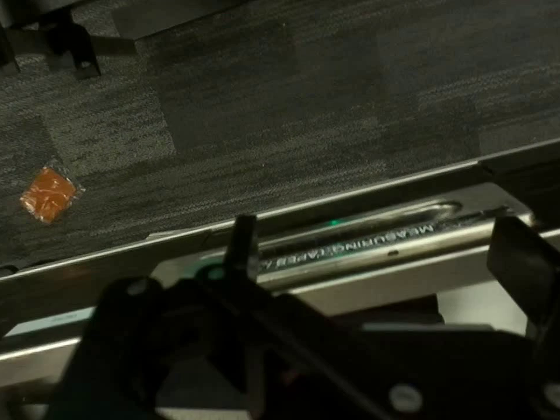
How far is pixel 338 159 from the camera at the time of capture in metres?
1.068

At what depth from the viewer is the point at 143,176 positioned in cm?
112.6

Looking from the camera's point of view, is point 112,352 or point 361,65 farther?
point 361,65

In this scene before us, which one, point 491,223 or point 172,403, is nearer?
point 491,223

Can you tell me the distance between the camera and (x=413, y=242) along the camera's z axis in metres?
0.197

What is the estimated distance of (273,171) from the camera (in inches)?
43.00

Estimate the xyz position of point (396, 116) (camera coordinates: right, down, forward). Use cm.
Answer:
(28.2, -22.4, 102.0)

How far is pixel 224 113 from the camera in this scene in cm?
105.4

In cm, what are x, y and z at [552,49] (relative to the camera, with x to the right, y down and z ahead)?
(61.3, -36.1, 93.9)

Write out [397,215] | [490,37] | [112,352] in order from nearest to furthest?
[112,352]
[397,215]
[490,37]

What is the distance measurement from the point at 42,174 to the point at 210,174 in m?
0.441

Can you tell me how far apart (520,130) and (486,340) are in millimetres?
1079

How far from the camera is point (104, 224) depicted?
118.2 cm

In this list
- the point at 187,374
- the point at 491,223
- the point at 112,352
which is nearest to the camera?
the point at 112,352

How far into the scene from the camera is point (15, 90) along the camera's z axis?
42.42 inches

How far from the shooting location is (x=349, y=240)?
0.219m

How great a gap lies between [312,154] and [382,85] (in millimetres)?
234

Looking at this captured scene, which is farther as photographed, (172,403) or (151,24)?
(151,24)

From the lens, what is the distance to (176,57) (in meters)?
1.018

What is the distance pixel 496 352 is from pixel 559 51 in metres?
1.104

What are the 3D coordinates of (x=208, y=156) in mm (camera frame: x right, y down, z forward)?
(-180, -135, 1094)

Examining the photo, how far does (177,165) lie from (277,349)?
1.066 m

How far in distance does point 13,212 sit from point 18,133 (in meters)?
0.224
